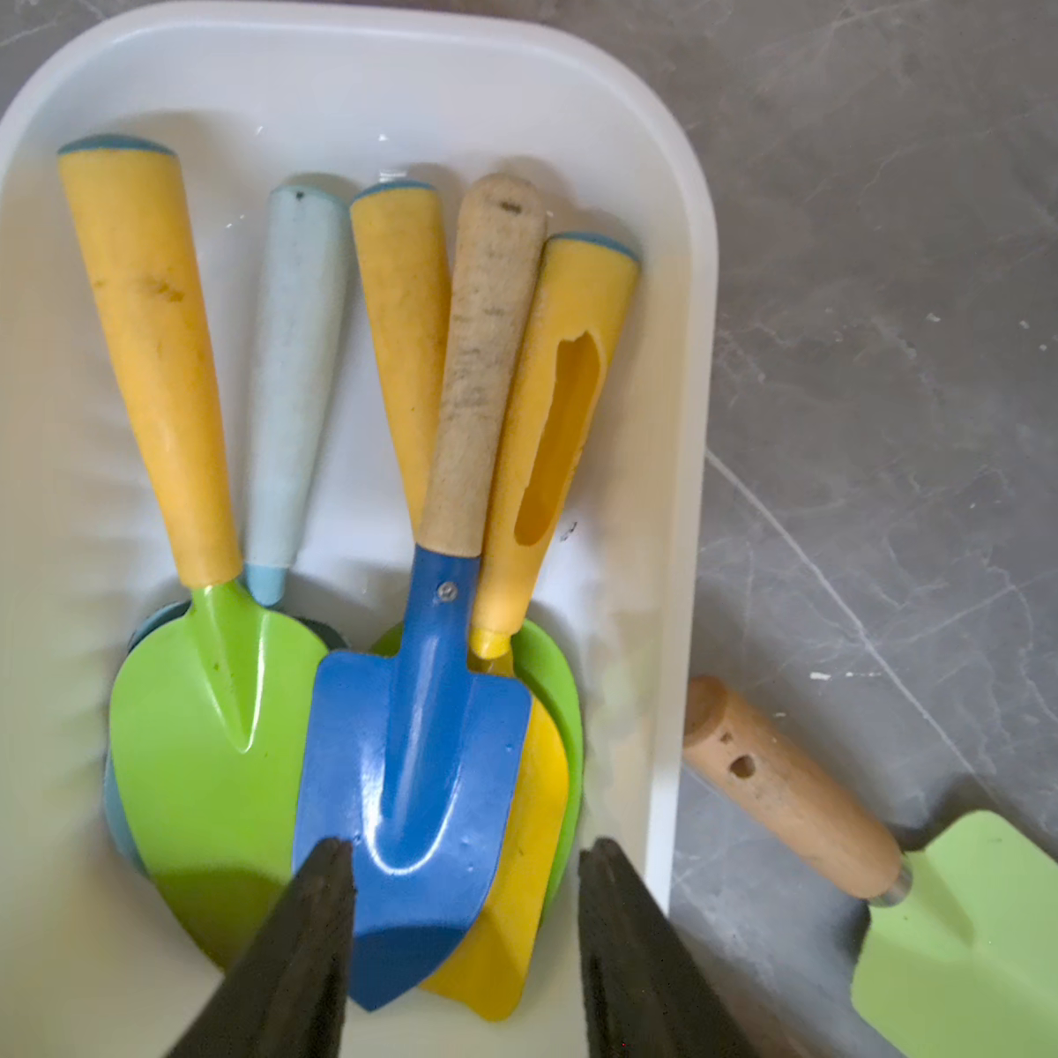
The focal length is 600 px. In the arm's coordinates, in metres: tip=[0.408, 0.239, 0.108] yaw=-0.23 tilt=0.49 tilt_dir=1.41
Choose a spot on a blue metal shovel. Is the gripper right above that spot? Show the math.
Blue metal shovel: pixel (416, 729)
Spot straight below the gripper: (459, 731)
Gap right in the picture ≈ -0.012 m
Gap up in the picture ≈ 0.001 m
Picture right, in the arm's axes = (cos(yaw), sin(yaw)) = (cos(-0.23), sin(-0.23)) = (0.974, -0.228)
Picture up, in the arm's axes = (-sin(yaw), cos(yaw)) = (0.228, 0.974)
Move = gap right * picture right + gap up * picture up = -0.012 * (0.974, -0.228) + 0.001 * (0.228, 0.974) = (-0.011, 0.004) m
Goal = tip + move = (0.408, 0.239) + (-0.011, 0.004) = (0.397, 0.243) m
Distance to move = sqrt((-0.011)^2 + 0.004^2) = 0.012 m
Lined up (within 0.02 m)? 0.012 < 0.02, so yes
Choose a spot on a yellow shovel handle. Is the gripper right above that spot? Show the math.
Yellow shovel handle: pixel (122, 178)
Spot straight below the gripper: (459, 731)
Gap right in the picture ≈ -0.075 m
Gap up in the picture ≈ 0.123 m
Picture right, in the arm's axes = (cos(yaw), sin(yaw)) = (cos(-0.23), sin(-0.23)) = (0.974, -0.228)
Picture up, in the arm's axes = (-sin(yaw), cos(yaw)) = (0.228, 0.974)
Move = gap right * picture right + gap up * picture up = -0.075 * (0.974, -0.228) + 0.123 * (0.228, 0.974) = (-0.045, 0.137) m
Goal = tip + move = (0.408, 0.239) + (-0.045, 0.137) = (0.363, 0.376) m
Distance to move = sqrt((-0.045)^2 + 0.137^2) = 0.144 m
Lined up (within 0.02 m)? 0.144 >= 0.02, so no
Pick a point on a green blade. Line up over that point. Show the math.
Green blade: pixel (998, 967)
Spot straight below the gripper: (459, 731)
Gap right in the picture ≈ 0.174 m
Gap up in the picture ≈ -0.075 m
Picture right, in the arm's axes = (cos(yaw), sin(yaw)) = (cos(-0.23), sin(-0.23)) = (0.974, -0.228)
Picture up, in the arm's axes = (-sin(yaw), cos(yaw)) = (0.228, 0.974)
Move = gap right * picture right + gap up * picture up = 0.174 * (0.974, -0.228) + (-0.075) * (0.228, 0.974) = (0.152, -0.113) m
Goal = tip + move = (0.408, 0.239) + (0.152, -0.113) = (0.560, 0.126) m
Distance to move = sqrt(0.152^2 + (-0.113)^2) = 0.189 m
Lined up already (within 0.02 m)? 0.189 >= 0.02, so no
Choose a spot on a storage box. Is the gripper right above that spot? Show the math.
Storage box: pixel (58, 960)
Spot straight below the gripper: (459, 731)
Gap right in the picture ≈ -0.101 m
Gap up in the picture ≈ -0.051 m
Picture right, in the arm's axes = (cos(yaw), sin(yaw)) = (cos(-0.23), sin(-0.23)) = (0.974, -0.228)
Picture up, in the arm's axes = (-sin(yaw), cos(yaw)) = (0.228, 0.974)
Move = gap right * picture right + gap up * picture up = -0.101 * (0.974, -0.228) + (-0.051) * (0.228, 0.974) = (-0.110, -0.027) m
Goal = tip + move = (0.408, 0.239) + (-0.110, -0.027) = (0.298, 0.212) m
Distance to move = sqrt((-0.110)^2 + (-0.027)^2) = 0.113 m
Lined up (within 0.02 m)? 0.113 >= 0.02, so no
